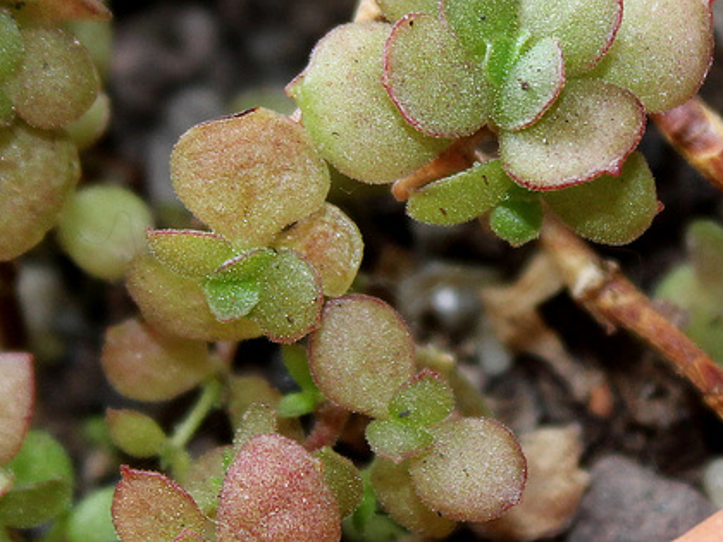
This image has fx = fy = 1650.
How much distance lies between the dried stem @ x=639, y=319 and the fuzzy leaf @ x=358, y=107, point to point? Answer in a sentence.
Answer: My estimate is 2.6 cm.
